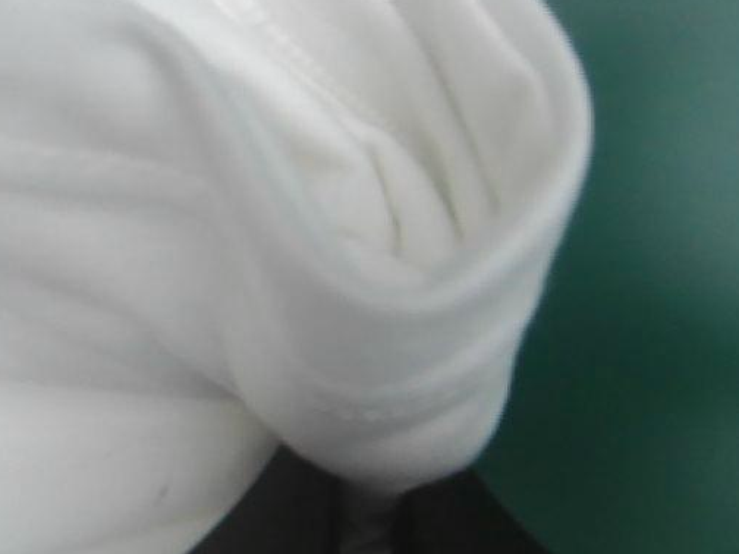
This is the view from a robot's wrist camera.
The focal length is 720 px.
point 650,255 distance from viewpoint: 4 inches
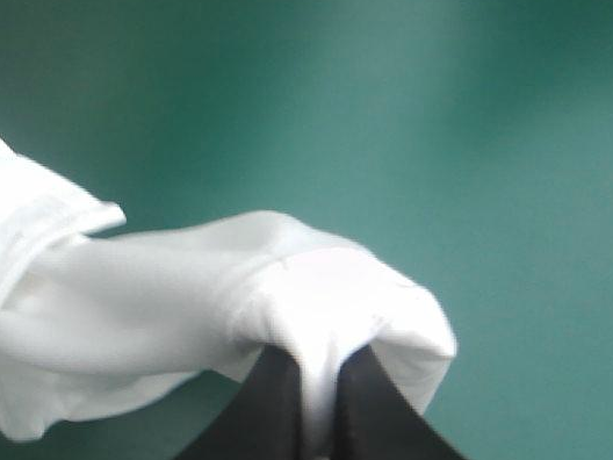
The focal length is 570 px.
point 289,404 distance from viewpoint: 4 inches
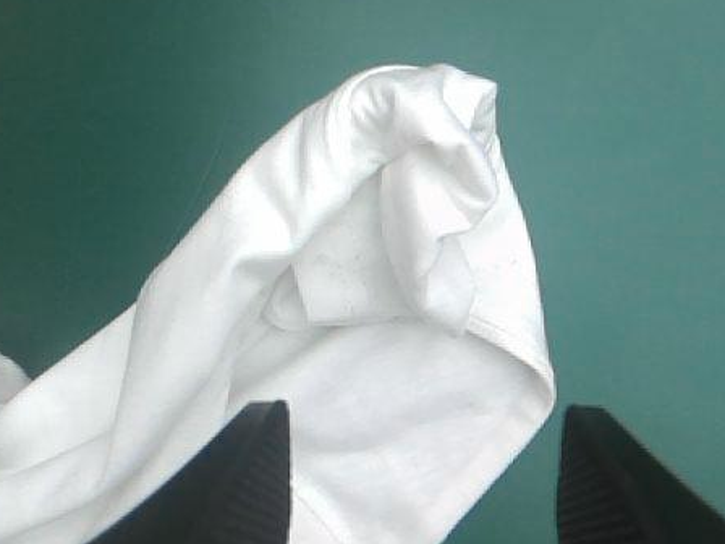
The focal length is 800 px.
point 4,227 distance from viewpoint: 11 inches
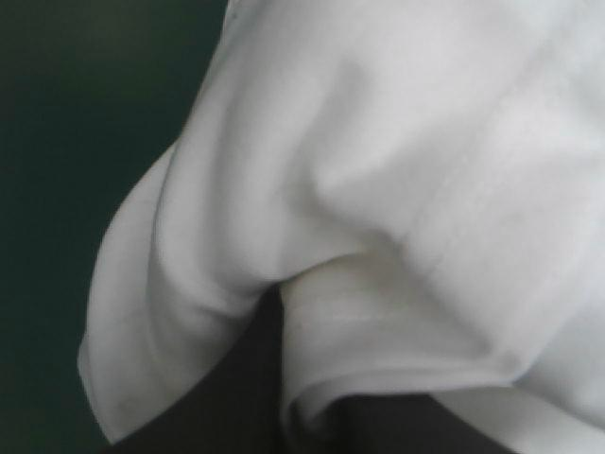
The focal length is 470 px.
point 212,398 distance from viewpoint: 3 inches
